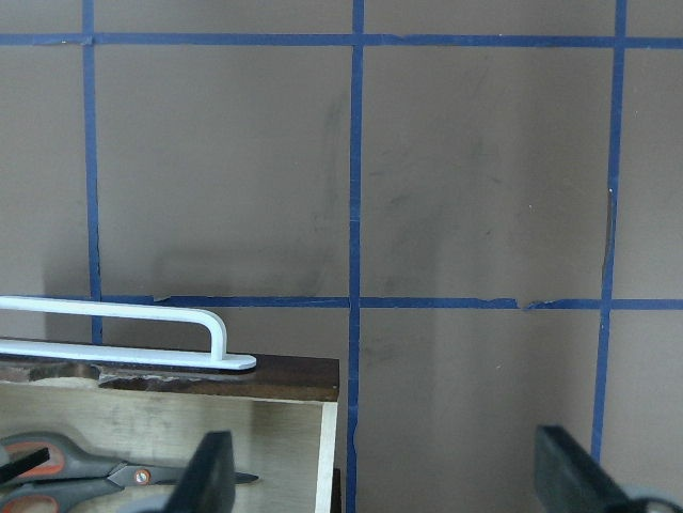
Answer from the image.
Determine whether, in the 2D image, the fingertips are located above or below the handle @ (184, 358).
In the 2D image, the fingertips are below the handle @ (184, 358).
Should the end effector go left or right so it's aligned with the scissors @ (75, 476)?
Left for the scissors @ (75, 476).
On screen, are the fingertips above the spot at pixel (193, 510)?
Yes.
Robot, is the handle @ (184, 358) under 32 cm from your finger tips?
Yes.
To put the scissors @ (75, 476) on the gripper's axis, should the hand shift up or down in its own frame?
It's down.
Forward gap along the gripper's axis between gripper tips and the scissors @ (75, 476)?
Something like 17.7 cm.
